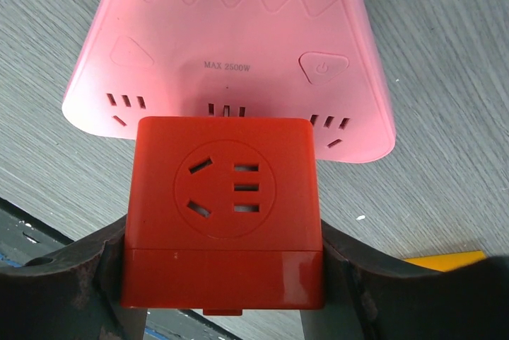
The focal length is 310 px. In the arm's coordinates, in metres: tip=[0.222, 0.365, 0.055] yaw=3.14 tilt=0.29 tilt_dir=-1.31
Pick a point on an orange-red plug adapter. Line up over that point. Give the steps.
Orange-red plug adapter: pixel (222, 255)
Where the gripper would land: (232, 156)
Gap right in the picture ≈ 0.004 m
Gap up in the picture ≈ 0.027 m, ignoring height (the point only appears below the landing spot because of the viewpoint)
Picture right, in the arm's axes = (cos(yaw), sin(yaw)) = (cos(3.14), sin(3.14)) = (-1.000, 0.002)
Picture up, in the arm's axes = (-sin(yaw), cos(yaw)) = (-0.002, -1.000)
Move = gap right * picture right + gap up * picture up = 0.004 * (-1.000, 0.002) + 0.027 * (-0.002, -1.000) = (-0.004, -0.027) m
Target = tip + move = (0.222, 0.365) + (-0.004, -0.027) = (0.218, 0.338) m
Distance to move = sqrt((-0.004)^2 + (-0.027)^2) = 0.027 m
Lined up before the move (within 0.02 m)? 0.027 >= 0.02, so no
